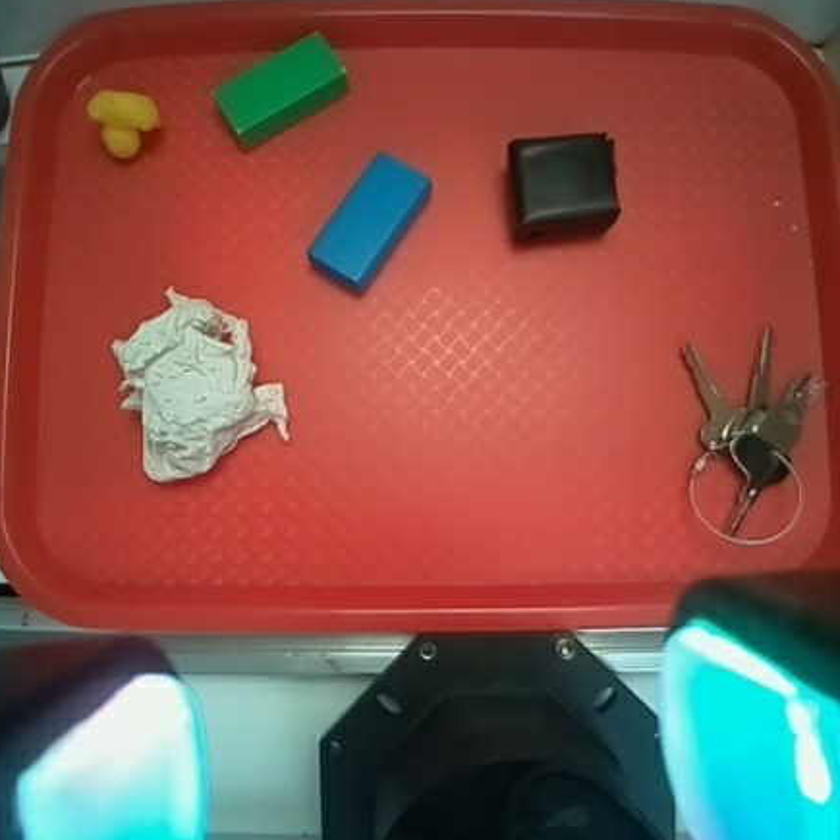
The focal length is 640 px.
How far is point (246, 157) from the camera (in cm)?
30.5
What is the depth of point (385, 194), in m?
0.290
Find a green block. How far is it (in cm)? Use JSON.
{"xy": [280, 85], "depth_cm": 29.3}
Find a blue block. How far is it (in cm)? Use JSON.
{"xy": [367, 217], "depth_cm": 28.9}
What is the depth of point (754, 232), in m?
0.308
